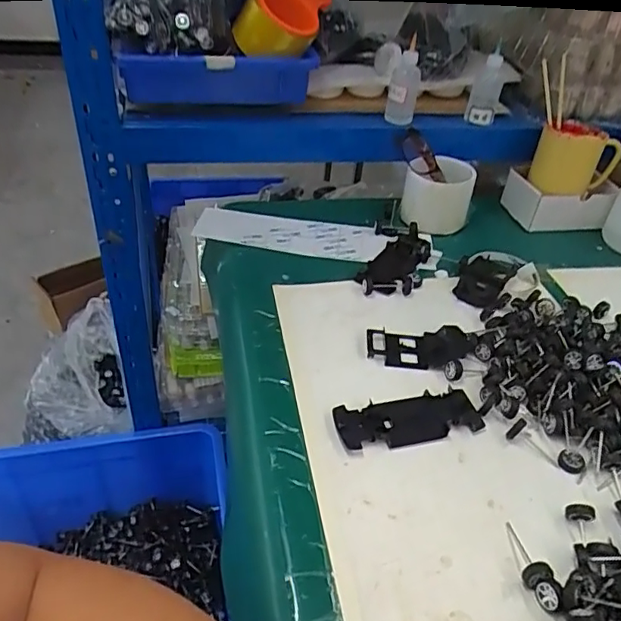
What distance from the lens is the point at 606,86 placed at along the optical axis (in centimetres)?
77.5

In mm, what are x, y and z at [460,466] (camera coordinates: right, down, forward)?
(120, 125, 445)

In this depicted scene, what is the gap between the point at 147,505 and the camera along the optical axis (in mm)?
1083

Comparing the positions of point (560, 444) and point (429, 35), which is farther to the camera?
point (429, 35)

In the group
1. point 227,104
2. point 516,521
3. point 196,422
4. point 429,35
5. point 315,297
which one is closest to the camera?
point 516,521

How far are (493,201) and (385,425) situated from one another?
1.479 feet

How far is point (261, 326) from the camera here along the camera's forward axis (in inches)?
21.90

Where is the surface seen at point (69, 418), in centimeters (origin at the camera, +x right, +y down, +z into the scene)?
(-48.3, 21.6, 111.3)

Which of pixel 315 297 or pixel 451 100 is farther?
pixel 451 100

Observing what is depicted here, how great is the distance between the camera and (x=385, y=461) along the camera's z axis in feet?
1.450

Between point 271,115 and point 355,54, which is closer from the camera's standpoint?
point 271,115

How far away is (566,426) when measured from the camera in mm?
467

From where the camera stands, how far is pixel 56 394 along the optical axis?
3.645 feet

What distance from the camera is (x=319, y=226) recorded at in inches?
27.98

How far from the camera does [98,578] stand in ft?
0.941

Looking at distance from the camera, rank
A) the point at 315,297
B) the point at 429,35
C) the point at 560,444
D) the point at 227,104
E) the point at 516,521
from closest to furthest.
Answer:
the point at 516,521 → the point at 560,444 → the point at 315,297 → the point at 227,104 → the point at 429,35

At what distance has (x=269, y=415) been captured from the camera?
471mm

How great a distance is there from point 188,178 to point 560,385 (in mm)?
1418

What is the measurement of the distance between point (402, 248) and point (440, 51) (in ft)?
1.031

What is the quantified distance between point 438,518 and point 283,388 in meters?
0.168

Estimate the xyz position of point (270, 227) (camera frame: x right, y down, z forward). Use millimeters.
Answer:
(-50, -105, 701)

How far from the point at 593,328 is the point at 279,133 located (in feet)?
1.439

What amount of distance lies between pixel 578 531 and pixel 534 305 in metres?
0.263
